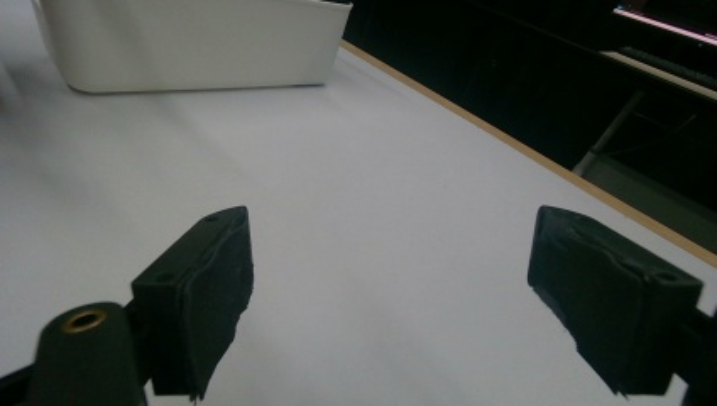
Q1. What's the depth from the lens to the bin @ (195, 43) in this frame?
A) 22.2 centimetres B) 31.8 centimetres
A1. B)

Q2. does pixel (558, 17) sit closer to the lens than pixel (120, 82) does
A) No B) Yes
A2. A)

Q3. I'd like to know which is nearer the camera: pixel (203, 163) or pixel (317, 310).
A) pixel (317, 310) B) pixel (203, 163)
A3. A)

